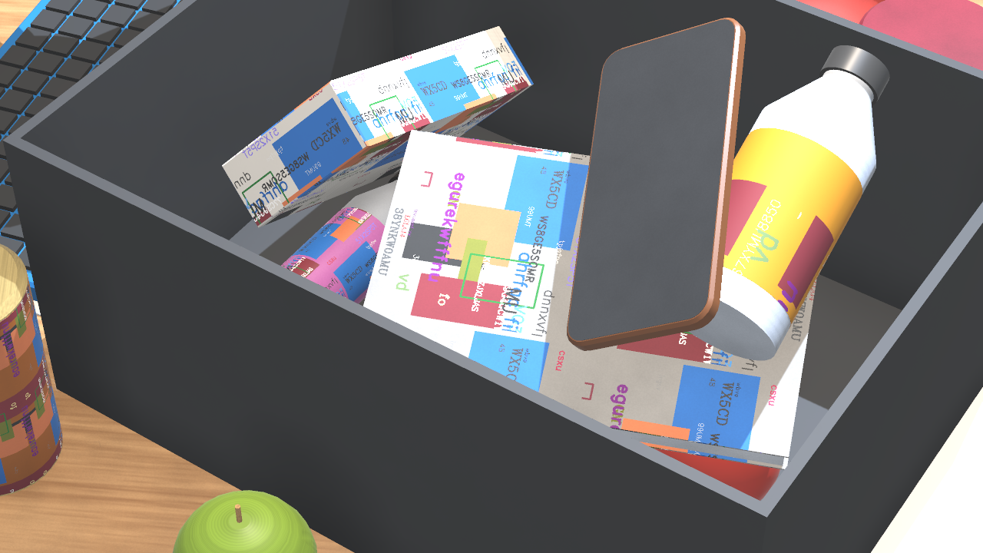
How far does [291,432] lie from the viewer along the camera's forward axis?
3.156 feet

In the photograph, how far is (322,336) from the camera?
35.36 inches

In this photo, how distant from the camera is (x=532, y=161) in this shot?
1.01 metres

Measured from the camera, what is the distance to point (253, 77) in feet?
3.62

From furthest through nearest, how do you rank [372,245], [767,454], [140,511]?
[372,245], [140,511], [767,454]

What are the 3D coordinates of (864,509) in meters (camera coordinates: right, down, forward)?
(0.171, 0.107, 0.944)

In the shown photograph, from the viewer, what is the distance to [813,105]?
0.94 metres

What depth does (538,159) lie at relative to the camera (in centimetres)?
101.1

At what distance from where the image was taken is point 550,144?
119.2 cm

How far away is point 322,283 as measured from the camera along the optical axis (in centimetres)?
106.9

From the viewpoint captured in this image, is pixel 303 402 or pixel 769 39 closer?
pixel 303 402

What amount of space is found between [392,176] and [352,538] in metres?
0.27

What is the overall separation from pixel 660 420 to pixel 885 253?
0.710 ft

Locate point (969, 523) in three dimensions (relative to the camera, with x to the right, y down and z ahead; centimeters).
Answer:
(23.4, 12.1, 100.9)

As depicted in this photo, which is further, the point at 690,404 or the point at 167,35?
the point at 167,35

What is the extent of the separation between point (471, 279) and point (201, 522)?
0.17 m

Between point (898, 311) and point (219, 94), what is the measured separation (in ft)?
1.25
